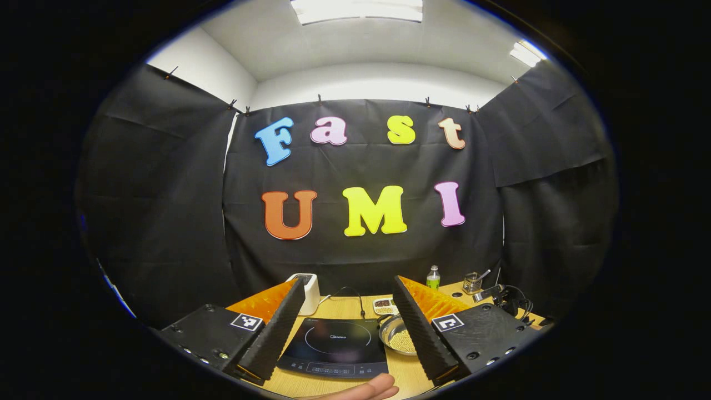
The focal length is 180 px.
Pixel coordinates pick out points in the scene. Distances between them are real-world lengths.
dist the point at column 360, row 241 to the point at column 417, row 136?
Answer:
Around 833 millimeters.
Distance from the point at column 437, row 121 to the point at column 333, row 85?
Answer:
Around 1216 millimeters.
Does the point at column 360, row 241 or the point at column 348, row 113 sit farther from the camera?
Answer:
The point at column 348, row 113.
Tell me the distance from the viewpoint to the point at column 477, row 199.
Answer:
Around 908 millimeters.
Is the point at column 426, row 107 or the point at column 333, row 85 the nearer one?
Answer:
The point at column 426, row 107.
